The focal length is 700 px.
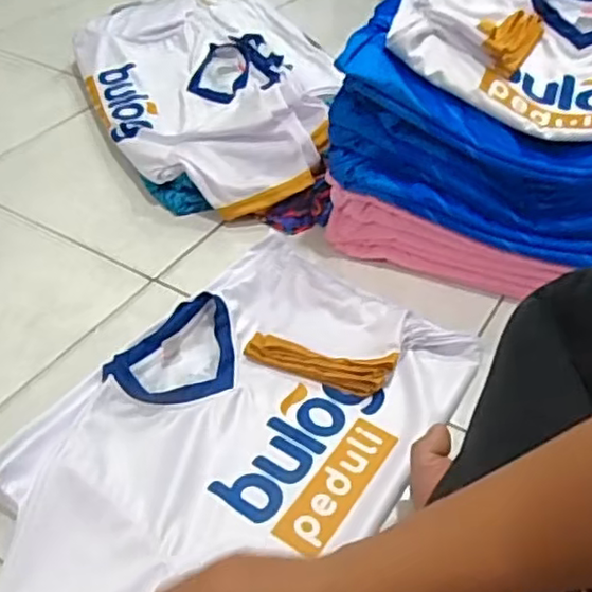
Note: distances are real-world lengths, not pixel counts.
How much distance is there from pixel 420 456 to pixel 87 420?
1.101ft

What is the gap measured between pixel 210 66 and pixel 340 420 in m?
0.814

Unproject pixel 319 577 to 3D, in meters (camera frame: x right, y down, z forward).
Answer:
(0.014, 0.183, 0.447)

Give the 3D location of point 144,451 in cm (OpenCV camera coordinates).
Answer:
(-15.8, 16.1, 70.4)

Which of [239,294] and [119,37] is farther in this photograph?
[119,37]

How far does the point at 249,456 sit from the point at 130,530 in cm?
15.2

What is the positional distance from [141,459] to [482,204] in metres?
0.532

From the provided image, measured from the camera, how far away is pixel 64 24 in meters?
1.597

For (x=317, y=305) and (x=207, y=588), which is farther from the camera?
(x=317, y=305)

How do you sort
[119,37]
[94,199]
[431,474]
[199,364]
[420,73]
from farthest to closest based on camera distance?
1. [119,37]
2. [94,199]
3. [420,73]
4. [199,364]
5. [431,474]

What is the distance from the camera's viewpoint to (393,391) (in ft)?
2.670

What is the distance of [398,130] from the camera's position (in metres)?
0.897

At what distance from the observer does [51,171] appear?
3.719ft

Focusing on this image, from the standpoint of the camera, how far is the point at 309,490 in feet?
2.298

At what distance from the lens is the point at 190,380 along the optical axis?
0.789 metres

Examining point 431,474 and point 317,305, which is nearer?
point 431,474

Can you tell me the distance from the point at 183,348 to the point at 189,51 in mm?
778

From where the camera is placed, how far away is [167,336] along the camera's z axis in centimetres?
79.9

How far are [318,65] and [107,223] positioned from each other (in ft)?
1.685

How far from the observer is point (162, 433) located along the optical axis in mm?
727

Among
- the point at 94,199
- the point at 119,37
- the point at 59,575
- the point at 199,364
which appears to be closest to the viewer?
the point at 59,575

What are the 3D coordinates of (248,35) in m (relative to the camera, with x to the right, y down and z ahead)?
(-0.098, -0.503, 1.392)

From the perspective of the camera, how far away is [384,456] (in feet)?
2.437
